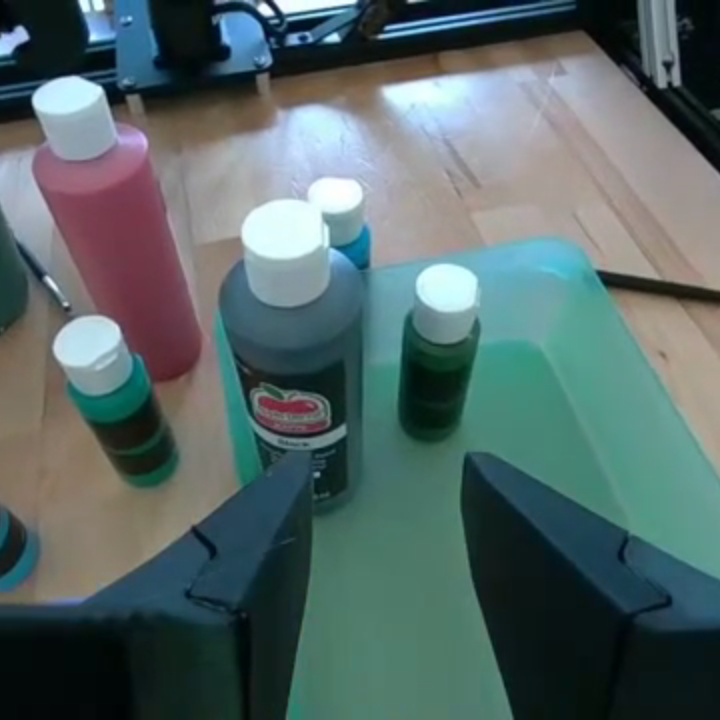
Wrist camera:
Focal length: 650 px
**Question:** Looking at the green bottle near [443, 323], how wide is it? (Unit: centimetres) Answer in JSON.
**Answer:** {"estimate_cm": 3.2}

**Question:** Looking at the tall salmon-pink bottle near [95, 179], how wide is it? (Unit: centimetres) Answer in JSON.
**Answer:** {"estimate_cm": 4.6}

